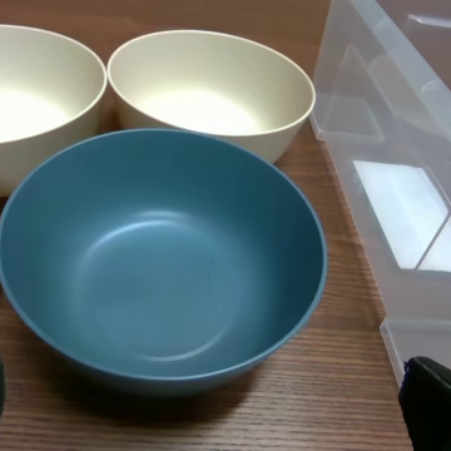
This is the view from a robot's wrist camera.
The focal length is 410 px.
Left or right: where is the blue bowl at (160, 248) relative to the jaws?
left
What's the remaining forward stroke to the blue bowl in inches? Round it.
7
